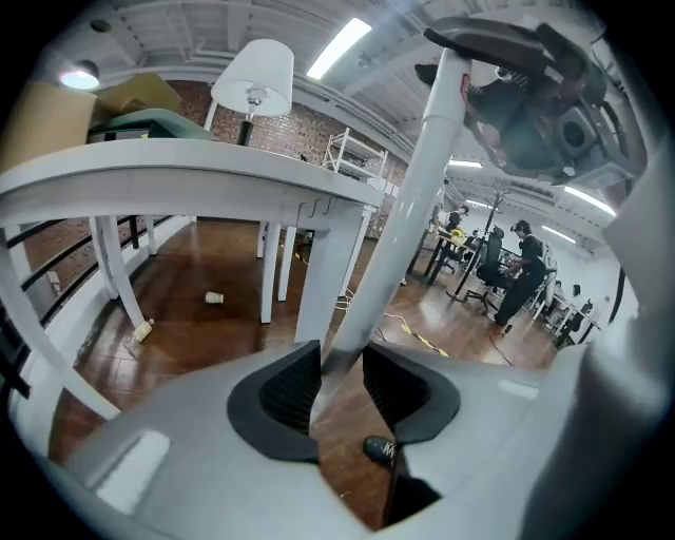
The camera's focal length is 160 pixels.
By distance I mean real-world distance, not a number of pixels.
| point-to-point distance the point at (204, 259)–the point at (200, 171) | 61.6 inches. |
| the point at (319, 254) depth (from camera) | 9.9 inches. |
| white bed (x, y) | No white bed in view. |
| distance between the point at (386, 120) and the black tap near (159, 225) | Not found. |
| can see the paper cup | Yes. |
